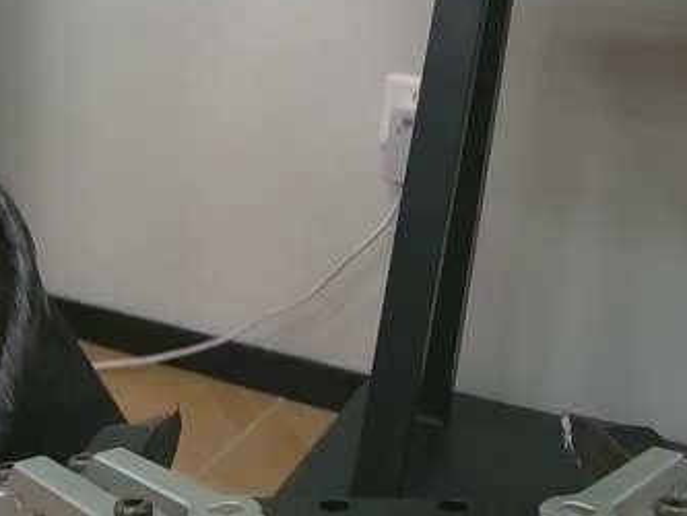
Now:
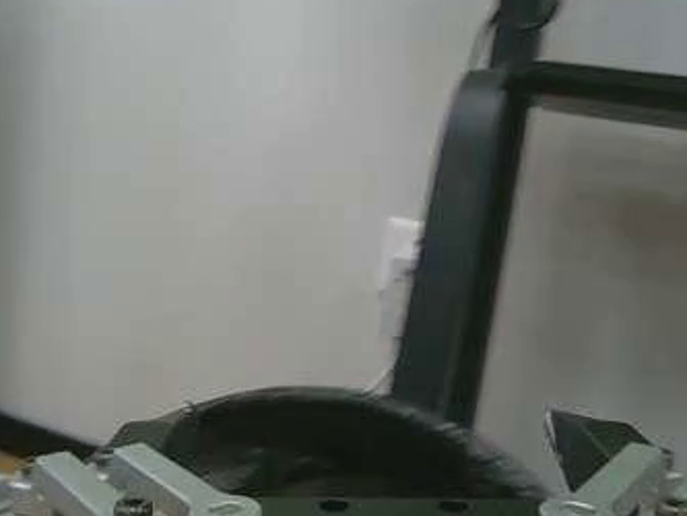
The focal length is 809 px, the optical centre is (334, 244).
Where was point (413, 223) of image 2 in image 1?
[410, 78]
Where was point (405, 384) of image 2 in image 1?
[415, 191]
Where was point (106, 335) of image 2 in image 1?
[124, 206]
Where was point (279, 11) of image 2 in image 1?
out of view
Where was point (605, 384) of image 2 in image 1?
[590, 217]
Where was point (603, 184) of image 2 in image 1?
[586, 31]
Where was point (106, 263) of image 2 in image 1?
[120, 137]
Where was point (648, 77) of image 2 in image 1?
out of view
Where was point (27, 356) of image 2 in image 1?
[49, 231]
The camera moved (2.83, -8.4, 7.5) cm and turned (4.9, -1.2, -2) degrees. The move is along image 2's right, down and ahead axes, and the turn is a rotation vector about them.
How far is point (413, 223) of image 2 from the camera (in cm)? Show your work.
Match in image 1: (410, 78)
Lens distortion: small
With the camera's turn undone = (410, 78) rotated by (-4.9, 1.2, 2) degrees = (430, 152)
Disparity in y = 152 - 223 = -71 px
Pixels from centre = 152 - 244 = -92 px
Depth = (focal length * move down - pixels from centre * move ahead) / disparity = (809 * (-8.4) - (-92) * 7.5) / (-71) = (-6795.6 - (-690)) / (-71) = -6105.6 / (-71) = 86.0 cm
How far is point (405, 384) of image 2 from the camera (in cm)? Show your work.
Match in image 1: (415, 191)
Lens distortion: small
With the camera's turn undone = (415, 191) rotated by (-4.9, 1.2, 2) degrees = (433, 263)
Disparity in y = 263 - 384 = -121 px
Pixels from centre = 263 - 244 = 19 px
Depth = (focal length * move down - pixels from centre * move ahead) / disparity = (809 * (-8.4) - 19 * 7.5) / (-121) = (-6795.6 - 142.5) / (-121) = -6938.1 / (-121) = 57.3 cm
